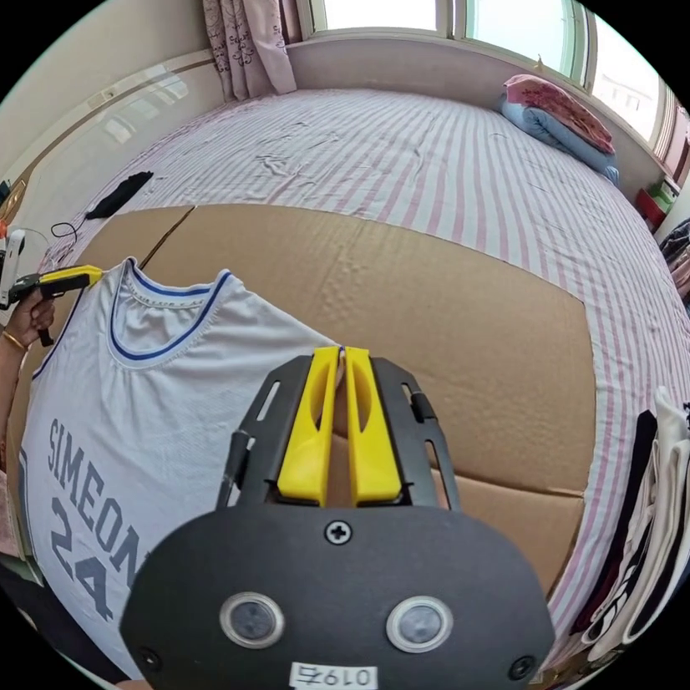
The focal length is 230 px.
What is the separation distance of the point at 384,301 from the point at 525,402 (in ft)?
0.525

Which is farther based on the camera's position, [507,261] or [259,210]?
[259,210]

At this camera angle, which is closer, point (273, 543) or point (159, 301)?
point (273, 543)

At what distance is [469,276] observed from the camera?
22.6 centimetres

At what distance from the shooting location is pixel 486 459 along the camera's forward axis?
15.5 cm

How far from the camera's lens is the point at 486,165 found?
38.4 cm

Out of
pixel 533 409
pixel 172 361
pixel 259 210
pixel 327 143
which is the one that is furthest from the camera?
pixel 327 143

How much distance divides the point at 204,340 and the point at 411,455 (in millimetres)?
215

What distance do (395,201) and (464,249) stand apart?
14.3 cm

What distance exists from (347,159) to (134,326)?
488 mm

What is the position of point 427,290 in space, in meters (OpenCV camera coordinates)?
(0.081, -0.054, 0.220)

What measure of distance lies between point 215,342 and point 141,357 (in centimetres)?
10.7

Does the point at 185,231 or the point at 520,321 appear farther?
the point at 185,231

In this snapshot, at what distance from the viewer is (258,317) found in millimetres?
211

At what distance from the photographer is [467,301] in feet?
0.701

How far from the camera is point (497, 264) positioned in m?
0.235

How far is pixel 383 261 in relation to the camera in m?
0.237

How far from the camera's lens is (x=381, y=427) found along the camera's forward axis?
77mm

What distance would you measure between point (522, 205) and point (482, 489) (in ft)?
1.538

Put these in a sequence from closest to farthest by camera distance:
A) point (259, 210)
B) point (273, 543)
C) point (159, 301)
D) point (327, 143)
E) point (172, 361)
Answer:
point (273, 543) → point (172, 361) → point (159, 301) → point (259, 210) → point (327, 143)

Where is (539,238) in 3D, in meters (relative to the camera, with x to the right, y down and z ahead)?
(0.313, -0.174, 0.281)

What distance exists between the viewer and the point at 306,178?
38.1 centimetres

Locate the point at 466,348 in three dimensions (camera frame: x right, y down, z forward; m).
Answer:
(0.109, 0.003, 0.194)
